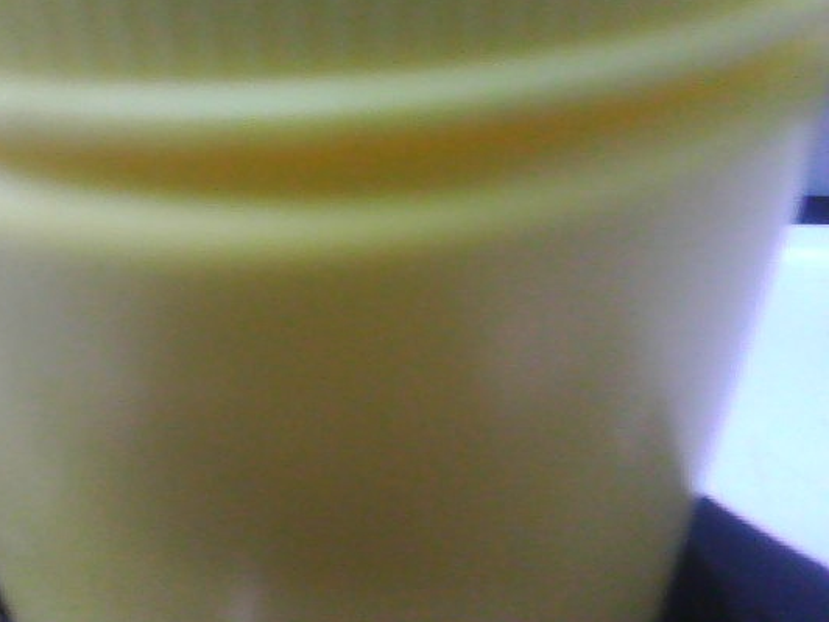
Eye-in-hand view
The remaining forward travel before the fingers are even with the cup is 194 millimetres.
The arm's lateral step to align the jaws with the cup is 10 millimetres to the left.
